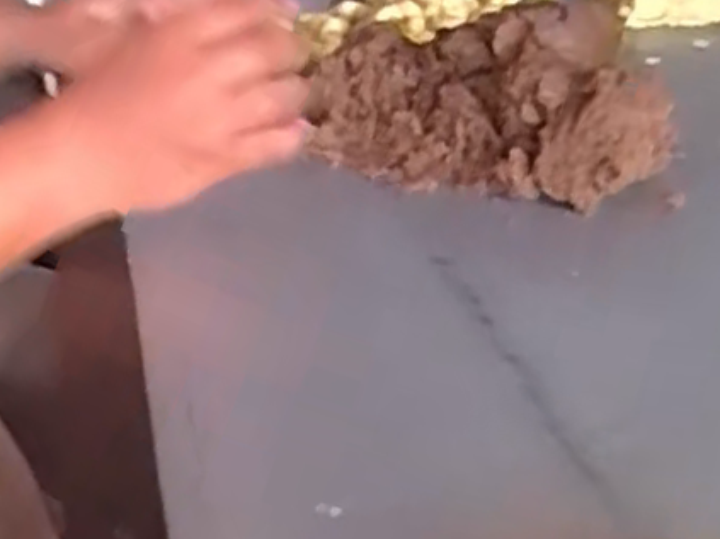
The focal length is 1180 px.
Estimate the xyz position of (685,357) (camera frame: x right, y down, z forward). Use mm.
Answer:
(137, 37, 491)

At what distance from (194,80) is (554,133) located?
0.640 ft

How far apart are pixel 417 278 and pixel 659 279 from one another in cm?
11.6

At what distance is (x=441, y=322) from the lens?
21.52 inches

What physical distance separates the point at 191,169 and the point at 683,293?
0.246 m

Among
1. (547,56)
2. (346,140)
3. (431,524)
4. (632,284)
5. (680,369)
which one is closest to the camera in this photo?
(431,524)

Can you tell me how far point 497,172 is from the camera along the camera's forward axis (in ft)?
2.153

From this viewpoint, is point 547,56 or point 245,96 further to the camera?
point 547,56

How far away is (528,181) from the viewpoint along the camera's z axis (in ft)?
2.119

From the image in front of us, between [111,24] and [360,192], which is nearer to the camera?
[360,192]

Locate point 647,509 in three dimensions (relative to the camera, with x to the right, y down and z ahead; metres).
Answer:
(0.103, 0.086, 0.417)

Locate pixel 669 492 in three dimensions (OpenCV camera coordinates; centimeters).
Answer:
(11.4, 8.2, 42.7)

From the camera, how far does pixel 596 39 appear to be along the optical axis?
27.17 inches

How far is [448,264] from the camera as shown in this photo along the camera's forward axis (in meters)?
0.598

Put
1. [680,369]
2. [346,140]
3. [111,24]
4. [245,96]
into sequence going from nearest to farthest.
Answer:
1. [680,369]
2. [245,96]
3. [346,140]
4. [111,24]

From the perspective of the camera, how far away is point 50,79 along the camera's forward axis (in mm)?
895

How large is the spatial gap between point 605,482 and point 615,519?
0.023m

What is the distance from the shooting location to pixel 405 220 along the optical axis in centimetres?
65.4

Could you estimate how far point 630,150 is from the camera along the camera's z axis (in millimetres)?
623

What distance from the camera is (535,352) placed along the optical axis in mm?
507

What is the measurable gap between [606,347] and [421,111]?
0.890 feet

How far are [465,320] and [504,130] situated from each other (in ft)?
0.559

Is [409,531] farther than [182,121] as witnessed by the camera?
No
